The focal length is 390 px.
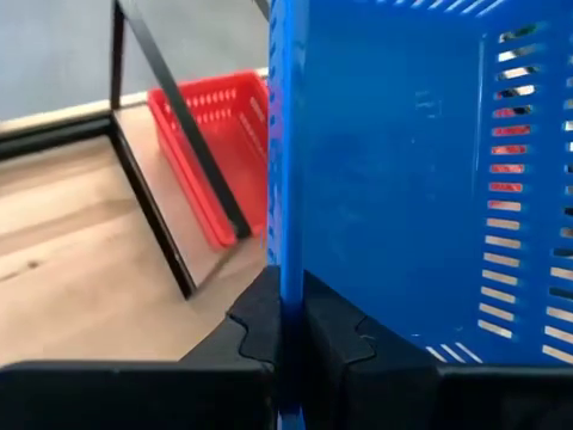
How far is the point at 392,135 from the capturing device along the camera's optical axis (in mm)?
185

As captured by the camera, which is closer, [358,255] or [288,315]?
[288,315]

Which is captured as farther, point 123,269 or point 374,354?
point 123,269

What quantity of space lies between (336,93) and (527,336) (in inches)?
5.66

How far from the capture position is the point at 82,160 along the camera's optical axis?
1.298 feet

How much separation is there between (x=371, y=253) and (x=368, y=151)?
0.158 ft

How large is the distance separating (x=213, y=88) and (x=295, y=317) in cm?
32.8

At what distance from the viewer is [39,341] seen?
0.314 metres

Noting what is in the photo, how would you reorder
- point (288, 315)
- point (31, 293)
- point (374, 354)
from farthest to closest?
1. point (31, 293)
2. point (288, 315)
3. point (374, 354)

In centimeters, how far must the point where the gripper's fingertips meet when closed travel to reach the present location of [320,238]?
7.1

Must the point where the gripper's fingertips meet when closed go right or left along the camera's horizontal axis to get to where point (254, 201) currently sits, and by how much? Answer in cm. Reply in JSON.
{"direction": "left", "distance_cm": 3.4}

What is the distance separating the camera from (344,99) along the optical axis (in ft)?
0.581

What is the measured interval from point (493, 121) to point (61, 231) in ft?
1.193

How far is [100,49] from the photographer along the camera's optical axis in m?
1.432

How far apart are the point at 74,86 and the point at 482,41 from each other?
1.469 metres

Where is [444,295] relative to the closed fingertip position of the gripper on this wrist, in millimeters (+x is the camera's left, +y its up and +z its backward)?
(-77, -20, -88)

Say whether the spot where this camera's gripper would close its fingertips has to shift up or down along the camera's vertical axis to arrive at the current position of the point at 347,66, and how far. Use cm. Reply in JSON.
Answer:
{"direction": "up", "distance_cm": 8.7}

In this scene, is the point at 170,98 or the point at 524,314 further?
the point at 170,98

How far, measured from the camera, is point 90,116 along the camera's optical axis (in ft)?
1.324

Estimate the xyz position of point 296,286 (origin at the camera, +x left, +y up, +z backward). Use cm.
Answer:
(-0.2, -1.5, -8.2)

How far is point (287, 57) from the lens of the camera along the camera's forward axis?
8.0 centimetres

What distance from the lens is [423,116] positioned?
188mm

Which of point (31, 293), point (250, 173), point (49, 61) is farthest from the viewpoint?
point (49, 61)

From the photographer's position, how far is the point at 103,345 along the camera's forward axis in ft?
1.089

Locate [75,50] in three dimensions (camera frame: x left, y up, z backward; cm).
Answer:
(79.2, 61.7, -138.9)

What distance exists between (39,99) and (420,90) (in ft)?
4.746

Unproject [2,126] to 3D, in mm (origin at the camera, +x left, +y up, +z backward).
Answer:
(284, 89, -363)
